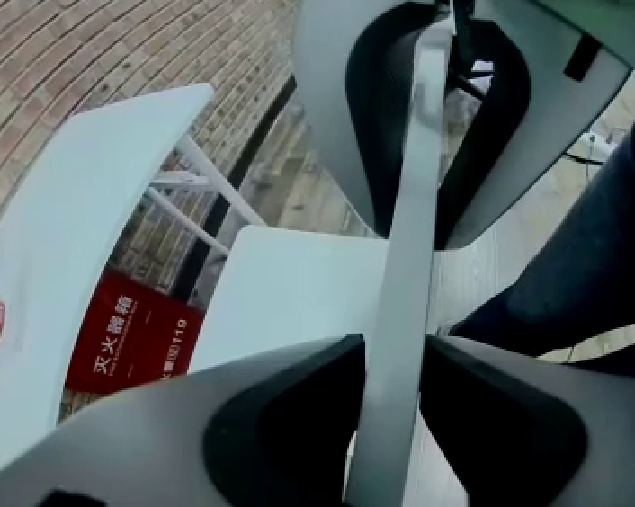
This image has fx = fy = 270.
Query: Tell me the depth offset from pixel x=457, y=279 to pixel x=457, y=115. Measure in centimeters. No need to be exact. Number only.
Result: 26
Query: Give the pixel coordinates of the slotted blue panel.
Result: Can't see any slotted blue panel
Query: Point to the white backrest panel.
Result: x=407, y=257
